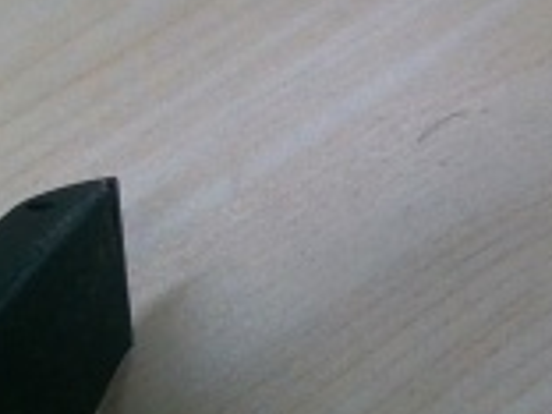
Which sits closer to the camera, the point at [337, 61] or the point at [521, 373], in this frame? Reply in plain English. Should be the point at [521, 373].
what depth is the point at [118, 383] at
Report lengths in mm. Reply in plain English. Depth: 105 mm.
How far away from the viewer does the point at [182, 196] sit? Report lengths in mm. Reply in plain English. I'd say 116 mm.
The point at [129, 352] is how far from the camera? Report lengths in mm. Reply in plain English. Close to 107 mm.
